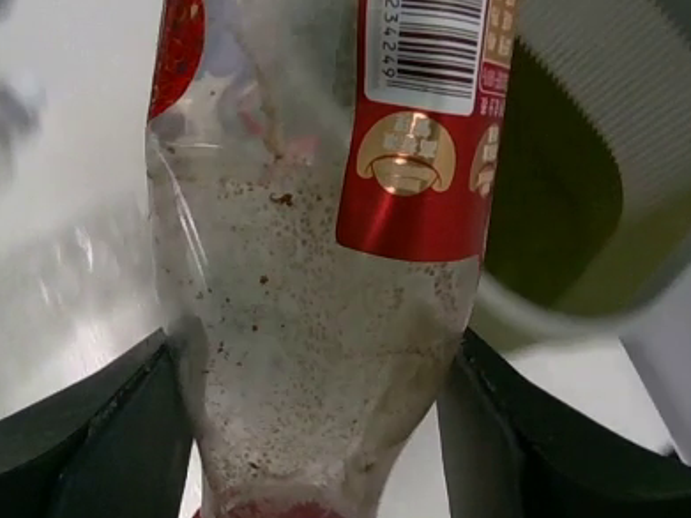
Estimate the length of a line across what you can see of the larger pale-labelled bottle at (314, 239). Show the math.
Actual span ≈ 5.0 cm
Edges: (153, 218), (479, 261)
Span in the image = √((479 - 153)² + (261 - 218)²) = 329 px
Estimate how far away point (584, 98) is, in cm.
45.2
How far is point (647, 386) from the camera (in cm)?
66.0
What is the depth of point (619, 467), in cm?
7.3
